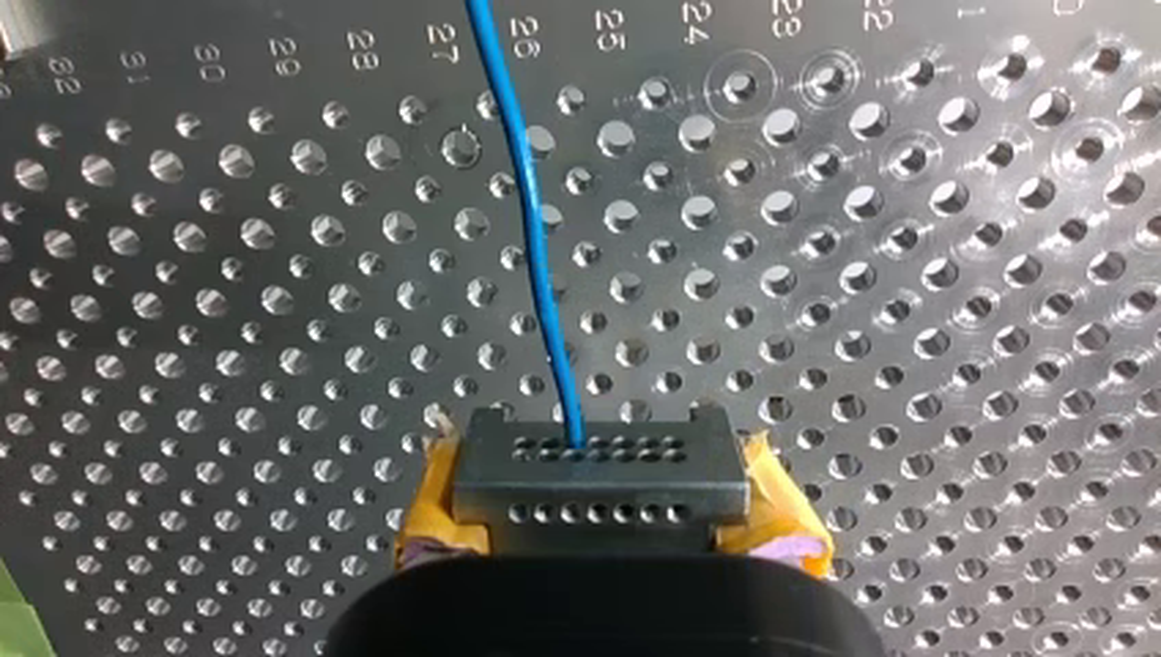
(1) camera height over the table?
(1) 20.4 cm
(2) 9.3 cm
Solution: 1
